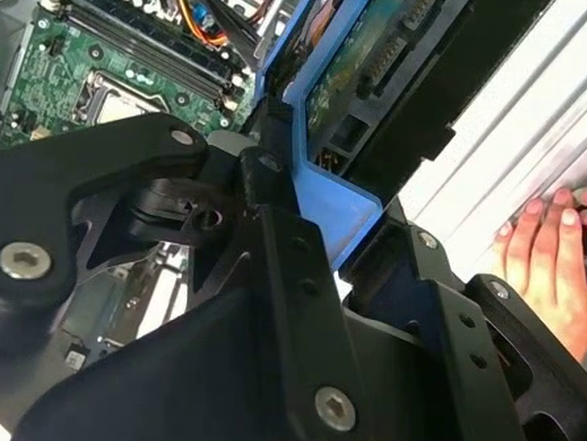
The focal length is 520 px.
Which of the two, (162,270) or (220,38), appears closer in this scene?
(220,38)

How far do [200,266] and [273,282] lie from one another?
0.039m

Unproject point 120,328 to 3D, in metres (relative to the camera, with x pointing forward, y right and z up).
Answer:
(0.429, -0.141, -0.087)

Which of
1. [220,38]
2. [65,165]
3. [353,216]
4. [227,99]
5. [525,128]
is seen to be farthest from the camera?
[525,128]

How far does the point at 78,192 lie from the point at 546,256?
459mm

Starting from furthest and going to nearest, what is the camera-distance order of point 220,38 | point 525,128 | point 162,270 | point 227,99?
point 162,270 → point 525,128 → point 227,99 → point 220,38

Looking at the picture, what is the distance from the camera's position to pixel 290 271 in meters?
0.085

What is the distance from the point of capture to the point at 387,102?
12.0cm

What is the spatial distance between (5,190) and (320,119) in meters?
0.080

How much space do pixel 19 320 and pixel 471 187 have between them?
45.7 centimetres

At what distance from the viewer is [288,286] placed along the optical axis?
82 mm

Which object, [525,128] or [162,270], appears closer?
[525,128]

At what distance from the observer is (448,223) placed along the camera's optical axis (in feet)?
1.636

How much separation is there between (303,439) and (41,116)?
17.36 inches

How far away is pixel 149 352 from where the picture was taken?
0.070m

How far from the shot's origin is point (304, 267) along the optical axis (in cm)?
8.7

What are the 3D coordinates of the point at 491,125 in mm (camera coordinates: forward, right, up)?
(440, 169, 81)

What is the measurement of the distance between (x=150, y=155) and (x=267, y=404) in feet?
0.176

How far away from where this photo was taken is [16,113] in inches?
16.58

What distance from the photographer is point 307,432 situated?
0.063 metres

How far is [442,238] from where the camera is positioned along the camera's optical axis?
0.509m

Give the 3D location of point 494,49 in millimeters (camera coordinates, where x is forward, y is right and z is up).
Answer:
(108, 43, 36)

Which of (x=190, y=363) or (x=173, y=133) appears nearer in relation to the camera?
(x=190, y=363)
